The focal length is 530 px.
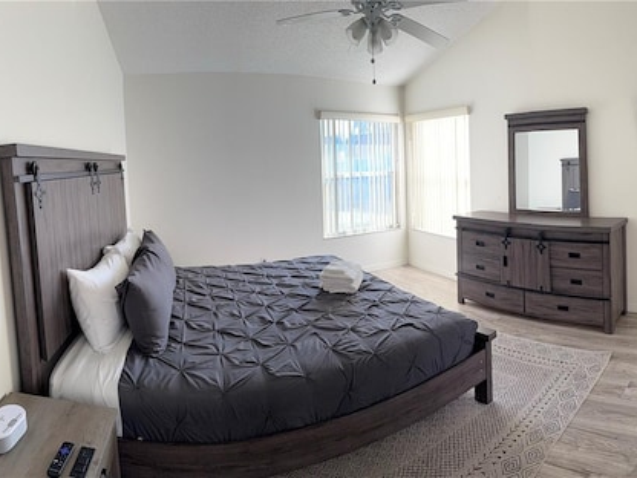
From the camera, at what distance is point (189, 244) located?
5.37 meters

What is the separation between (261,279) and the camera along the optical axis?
3.78m

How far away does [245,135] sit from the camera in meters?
5.48

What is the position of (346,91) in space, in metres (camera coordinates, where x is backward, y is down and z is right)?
(-6.01, -1.69, 0.33)

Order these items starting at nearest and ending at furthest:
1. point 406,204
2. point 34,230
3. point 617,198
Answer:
point 34,230 → point 617,198 → point 406,204

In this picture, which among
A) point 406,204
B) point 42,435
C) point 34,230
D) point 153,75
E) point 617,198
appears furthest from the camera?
point 406,204

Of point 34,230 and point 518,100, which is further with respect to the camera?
point 518,100

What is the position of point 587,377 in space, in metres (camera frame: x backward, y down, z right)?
(-3.08, 0.85, 1.65)

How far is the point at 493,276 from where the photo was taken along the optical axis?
4451 millimetres

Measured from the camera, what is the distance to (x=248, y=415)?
2.12 metres

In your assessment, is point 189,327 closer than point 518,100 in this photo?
Yes

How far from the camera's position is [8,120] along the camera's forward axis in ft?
7.28

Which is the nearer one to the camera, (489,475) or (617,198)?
(489,475)

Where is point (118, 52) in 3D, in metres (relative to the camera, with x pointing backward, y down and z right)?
(-4.63, -1.57, -1.67)

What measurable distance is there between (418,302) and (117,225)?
2.27 metres

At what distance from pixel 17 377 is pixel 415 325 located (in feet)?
5.65

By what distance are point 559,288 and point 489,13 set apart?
2.75 meters

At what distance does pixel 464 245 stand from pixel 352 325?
242 cm

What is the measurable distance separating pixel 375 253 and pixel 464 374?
382 cm

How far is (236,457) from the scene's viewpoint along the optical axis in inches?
83.6

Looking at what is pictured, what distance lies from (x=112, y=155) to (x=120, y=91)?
1087mm

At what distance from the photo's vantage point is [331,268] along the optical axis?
3.37m

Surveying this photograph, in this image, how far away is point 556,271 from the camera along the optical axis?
3991 millimetres
